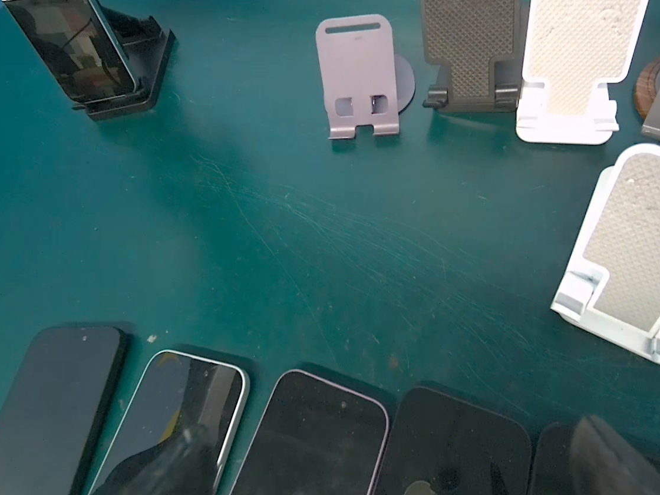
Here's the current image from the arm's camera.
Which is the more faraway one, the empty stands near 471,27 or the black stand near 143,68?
The black stand

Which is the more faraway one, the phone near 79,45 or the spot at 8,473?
The phone near 79,45

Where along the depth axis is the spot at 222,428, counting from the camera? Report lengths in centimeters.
25.0 centimeters

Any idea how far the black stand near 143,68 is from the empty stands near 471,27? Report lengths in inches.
13.2 inches

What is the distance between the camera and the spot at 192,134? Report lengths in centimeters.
37.9 centimeters

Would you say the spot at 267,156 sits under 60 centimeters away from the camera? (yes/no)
Yes

